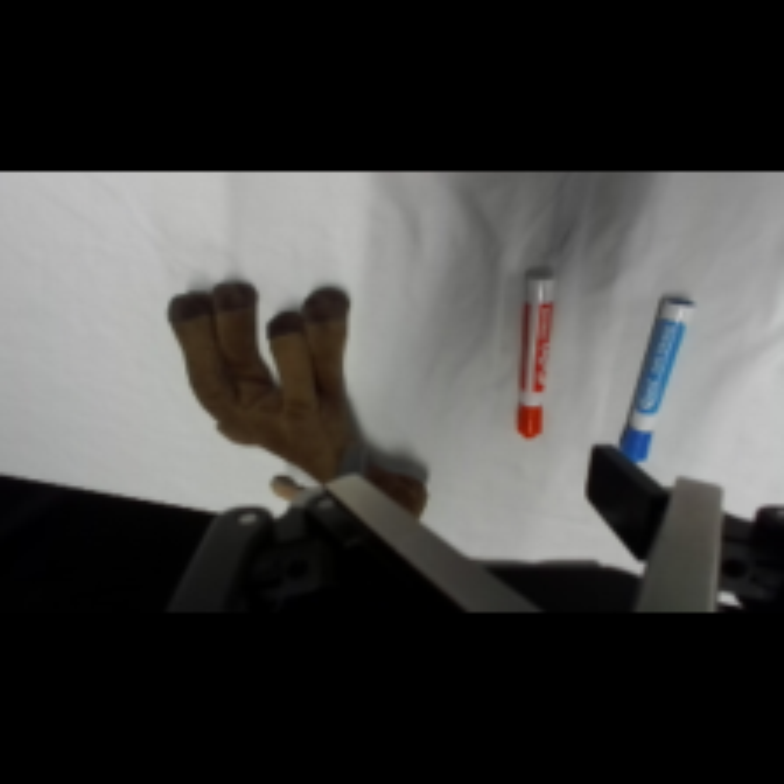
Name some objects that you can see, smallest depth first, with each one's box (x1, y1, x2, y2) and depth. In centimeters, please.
blue marker: [620, 298, 696, 462]; 28.2 cm
red marker: [518, 270, 556, 438]; 30.1 cm
brown plush toy: [168, 284, 427, 518]; 30.9 cm

